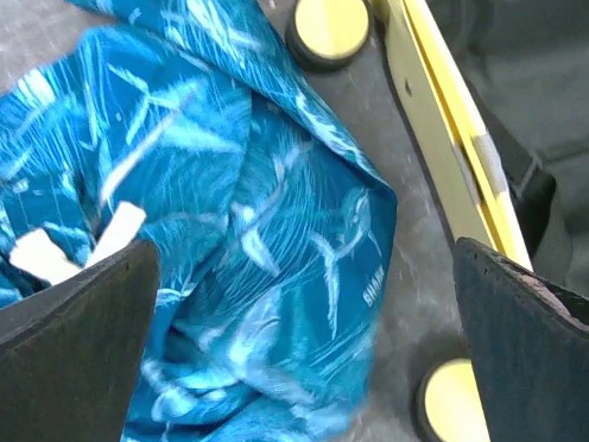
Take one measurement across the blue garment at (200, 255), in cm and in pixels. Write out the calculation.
True size ≈ 29.4 cm
Edge pixels: (17, 85), (360, 403)
Size in pixels = √((360 - 17)² + (403 - 85)²) = 468 px
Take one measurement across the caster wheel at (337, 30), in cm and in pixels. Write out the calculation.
True size ≈ 4.9 cm
Edge pixels: (294, 9), (364, 44)
Size in pixels = √((364 - 294)² + (44 - 9)²) = 78 px
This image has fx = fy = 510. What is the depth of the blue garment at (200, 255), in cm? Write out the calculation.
Depth = focal length × true size / size in pixels = 510 × 29.4 / 468 = 32.0 cm
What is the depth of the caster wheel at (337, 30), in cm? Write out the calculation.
Depth = focal length × true size / size in pixels = 510 × 4.9 / 78 = 32.0 cm
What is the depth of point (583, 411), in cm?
7.8
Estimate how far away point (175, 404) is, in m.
0.265
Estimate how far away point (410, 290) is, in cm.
33.8
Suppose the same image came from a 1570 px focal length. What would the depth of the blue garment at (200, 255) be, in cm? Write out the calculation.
Depth = focal length × true size / size in pixels = 1570 × 29.4 / 468 = 98.6 cm
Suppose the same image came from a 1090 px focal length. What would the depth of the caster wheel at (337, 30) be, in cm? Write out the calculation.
Depth = focal length × true size / size in pixels = 1090 × 4.9 / 78 = 68.5 cm
